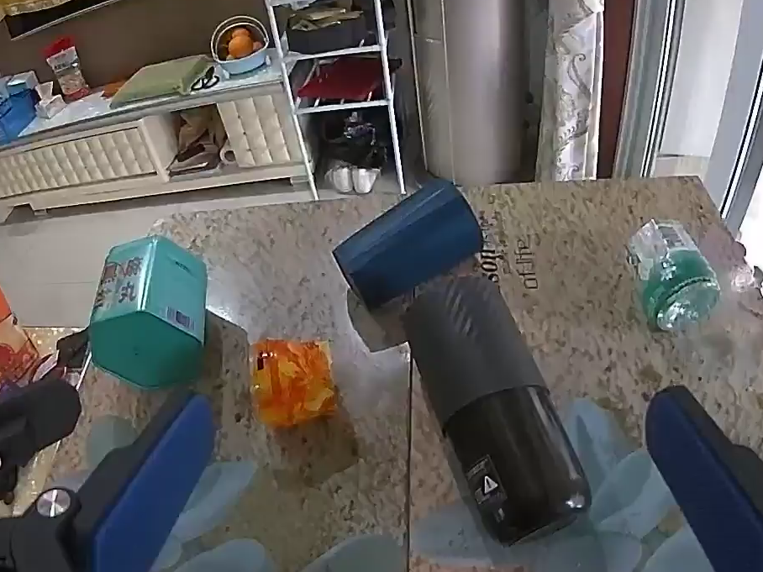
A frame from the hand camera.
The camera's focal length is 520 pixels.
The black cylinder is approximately 69 mm in width.
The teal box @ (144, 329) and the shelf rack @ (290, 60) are 1231 mm apart.
